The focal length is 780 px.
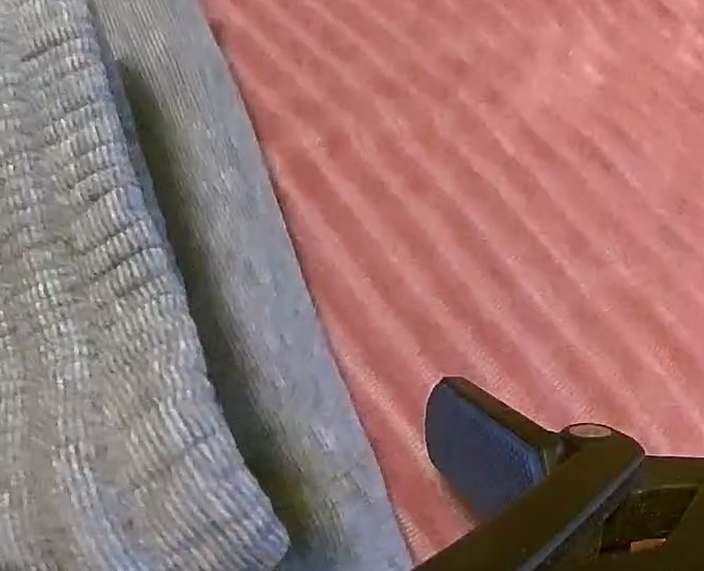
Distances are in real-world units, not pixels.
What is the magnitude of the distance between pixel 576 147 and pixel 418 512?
0.390ft

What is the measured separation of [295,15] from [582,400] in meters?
0.158

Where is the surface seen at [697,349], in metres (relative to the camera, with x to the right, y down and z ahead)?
(0.092, 0.018, 0.192)

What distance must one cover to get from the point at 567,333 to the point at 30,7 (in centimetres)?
15.4

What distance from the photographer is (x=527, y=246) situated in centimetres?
21.0

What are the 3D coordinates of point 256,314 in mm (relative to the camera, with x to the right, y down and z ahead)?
(-21, 6, 174)

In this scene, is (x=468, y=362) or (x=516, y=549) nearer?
(x=516, y=549)

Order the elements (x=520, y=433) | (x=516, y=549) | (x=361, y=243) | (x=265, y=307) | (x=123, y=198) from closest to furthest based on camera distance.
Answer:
(x=516, y=549) < (x=520, y=433) < (x=123, y=198) < (x=265, y=307) < (x=361, y=243)

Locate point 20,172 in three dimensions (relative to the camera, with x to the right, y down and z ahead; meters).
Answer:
(-0.066, -0.022, 0.145)

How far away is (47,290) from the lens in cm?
13.8

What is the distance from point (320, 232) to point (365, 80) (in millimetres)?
59

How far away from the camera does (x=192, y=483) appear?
125 mm

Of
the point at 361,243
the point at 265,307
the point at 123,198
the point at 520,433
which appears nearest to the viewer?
the point at 520,433

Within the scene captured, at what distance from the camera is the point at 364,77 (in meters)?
0.241

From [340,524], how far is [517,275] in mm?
84

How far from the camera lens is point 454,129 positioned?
23.1 cm

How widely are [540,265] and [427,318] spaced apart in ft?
0.116

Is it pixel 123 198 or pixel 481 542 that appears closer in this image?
pixel 481 542

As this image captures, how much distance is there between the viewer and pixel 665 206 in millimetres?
217

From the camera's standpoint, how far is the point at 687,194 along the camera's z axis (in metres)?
0.219

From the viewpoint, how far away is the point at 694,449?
17.7cm

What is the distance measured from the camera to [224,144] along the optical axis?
0.623ft
